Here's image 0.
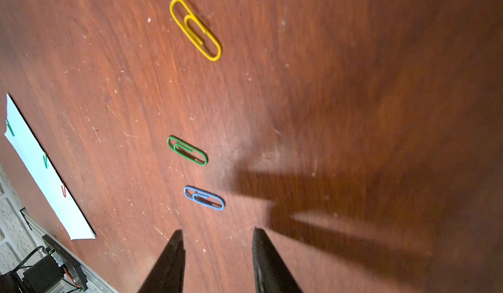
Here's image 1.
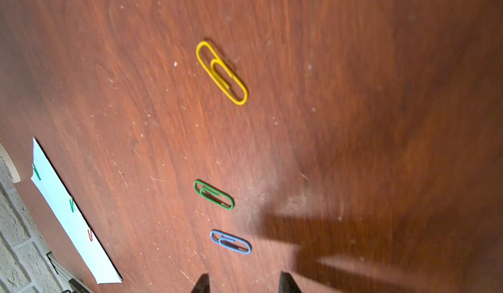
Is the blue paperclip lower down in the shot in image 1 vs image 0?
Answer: yes
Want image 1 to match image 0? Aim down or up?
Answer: down
